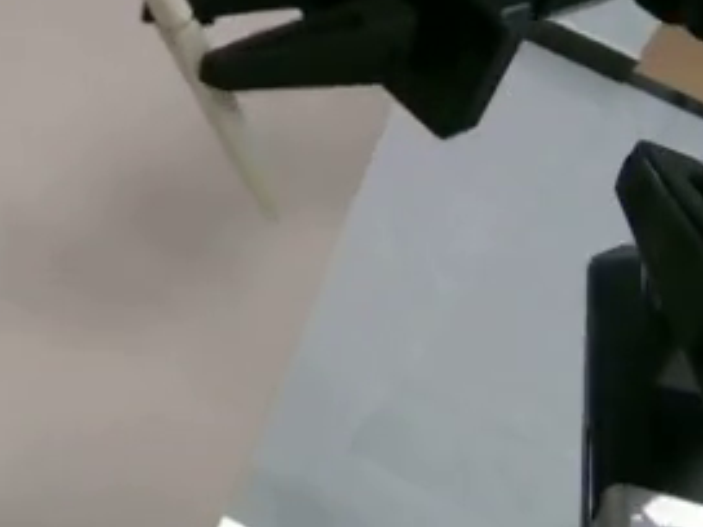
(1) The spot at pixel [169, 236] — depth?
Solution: 560 millimeters
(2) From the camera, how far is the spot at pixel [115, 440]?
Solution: 434 millimeters
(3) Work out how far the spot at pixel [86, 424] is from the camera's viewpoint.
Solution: 435 millimeters
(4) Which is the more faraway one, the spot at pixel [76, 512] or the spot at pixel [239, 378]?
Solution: The spot at pixel [239, 378]
